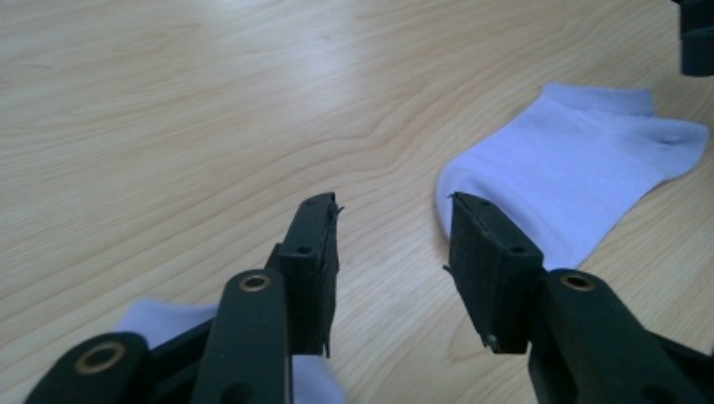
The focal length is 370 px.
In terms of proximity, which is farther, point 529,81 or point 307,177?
point 529,81

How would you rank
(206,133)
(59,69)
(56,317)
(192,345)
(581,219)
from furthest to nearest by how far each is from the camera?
(59,69) → (206,133) → (581,219) → (56,317) → (192,345)

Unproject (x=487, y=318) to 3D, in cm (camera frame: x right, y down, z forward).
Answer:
(2.9, 2.6, 8.0)

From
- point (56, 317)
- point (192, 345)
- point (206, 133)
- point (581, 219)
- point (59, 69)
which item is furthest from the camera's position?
point (59, 69)

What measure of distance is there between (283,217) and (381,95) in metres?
0.109

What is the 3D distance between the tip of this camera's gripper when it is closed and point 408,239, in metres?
0.068

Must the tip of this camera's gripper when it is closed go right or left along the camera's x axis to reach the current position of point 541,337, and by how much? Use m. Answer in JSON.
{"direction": "right", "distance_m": 0.026}

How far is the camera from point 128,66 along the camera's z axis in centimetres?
23.8

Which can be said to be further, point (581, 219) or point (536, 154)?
point (536, 154)

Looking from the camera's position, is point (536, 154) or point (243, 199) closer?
point (243, 199)

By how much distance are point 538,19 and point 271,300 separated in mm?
336

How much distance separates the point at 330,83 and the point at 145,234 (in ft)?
0.469

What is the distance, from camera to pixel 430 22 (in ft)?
0.948

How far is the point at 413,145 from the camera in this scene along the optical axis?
21.4 cm

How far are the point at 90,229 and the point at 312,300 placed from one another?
15.1cm

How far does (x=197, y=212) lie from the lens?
18.0 cm

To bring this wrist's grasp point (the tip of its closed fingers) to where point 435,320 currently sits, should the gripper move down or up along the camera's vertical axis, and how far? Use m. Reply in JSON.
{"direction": "down", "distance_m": 0.044}

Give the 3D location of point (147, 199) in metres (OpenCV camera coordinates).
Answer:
(-0.106, -0.001, 0.183)

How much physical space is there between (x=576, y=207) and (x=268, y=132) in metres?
0.175

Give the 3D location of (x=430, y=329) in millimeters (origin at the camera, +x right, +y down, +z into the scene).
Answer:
(31, 54, 156)

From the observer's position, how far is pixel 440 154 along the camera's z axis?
8.34 inches

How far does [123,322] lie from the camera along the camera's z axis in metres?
0.137

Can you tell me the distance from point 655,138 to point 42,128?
0.366 m

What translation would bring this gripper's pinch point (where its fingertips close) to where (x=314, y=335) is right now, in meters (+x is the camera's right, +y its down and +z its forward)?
(-0.019, 0.021, -0.035)

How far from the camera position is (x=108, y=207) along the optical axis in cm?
17.9

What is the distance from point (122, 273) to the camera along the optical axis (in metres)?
0.161

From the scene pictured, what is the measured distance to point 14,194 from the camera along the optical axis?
0.589 ft
